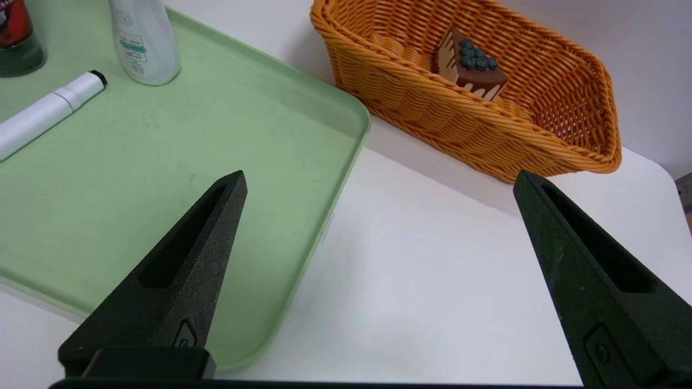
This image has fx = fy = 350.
In camera coordinates, pixel (191, 280) has a depth of eight centimetres.
In camera coordinates, pixel (418, 106) has a depth of thirty-two centimetres.
In camera coordinates, pixel (262, 39) has a depth of thirty-eight centimetres.
In camera coordinates, pixel (75, 17) has a depth of thirty-two centimetres.
In camera coordinates, pixel (159, 300) has a depth of seven centimetres.
In camera coordinates, pixel (493, 153) has a depth of thirty-three centimetres.
In camera coordinates, pixel (657, 92) has a depth of forty-one centimetres.
